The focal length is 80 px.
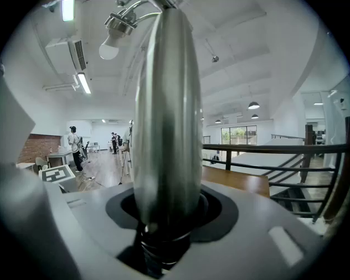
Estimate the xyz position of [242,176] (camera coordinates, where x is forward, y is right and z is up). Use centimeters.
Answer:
(64.7, 66.1, -35.5)

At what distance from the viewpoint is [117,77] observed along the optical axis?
2231mm

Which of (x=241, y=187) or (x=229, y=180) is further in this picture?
(x=229, y=180)

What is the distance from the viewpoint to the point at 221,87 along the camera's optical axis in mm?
3422

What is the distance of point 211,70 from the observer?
2.58m

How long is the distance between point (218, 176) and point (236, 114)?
6293 mm

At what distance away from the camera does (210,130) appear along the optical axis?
21.438 ft

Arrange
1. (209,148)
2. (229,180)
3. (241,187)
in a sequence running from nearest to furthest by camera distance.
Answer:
(241,187) → (229,180) → (209,148)

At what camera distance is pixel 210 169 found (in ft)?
3.00

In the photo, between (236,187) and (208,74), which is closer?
(236,187)

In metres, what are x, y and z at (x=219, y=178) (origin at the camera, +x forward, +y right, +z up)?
(0.702, 0.424, -0.367)

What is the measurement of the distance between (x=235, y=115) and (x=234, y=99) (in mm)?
1440

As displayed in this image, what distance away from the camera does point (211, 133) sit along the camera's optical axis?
21.368 feet

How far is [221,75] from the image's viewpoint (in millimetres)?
2696

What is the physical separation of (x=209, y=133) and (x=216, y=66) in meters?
4.94

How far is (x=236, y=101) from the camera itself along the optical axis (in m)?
4.18

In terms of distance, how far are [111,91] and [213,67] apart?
4467mm
